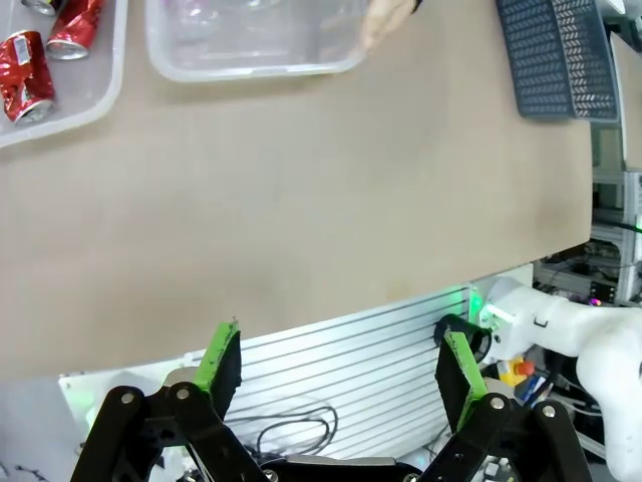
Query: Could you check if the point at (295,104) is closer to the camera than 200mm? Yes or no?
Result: No
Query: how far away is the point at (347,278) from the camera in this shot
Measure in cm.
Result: About 47.8cm
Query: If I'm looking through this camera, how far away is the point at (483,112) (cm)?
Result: About 52.4cm
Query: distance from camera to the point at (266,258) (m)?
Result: About 0.430m
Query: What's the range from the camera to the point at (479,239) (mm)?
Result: About 562mm
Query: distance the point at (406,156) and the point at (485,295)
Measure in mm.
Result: About 452mm
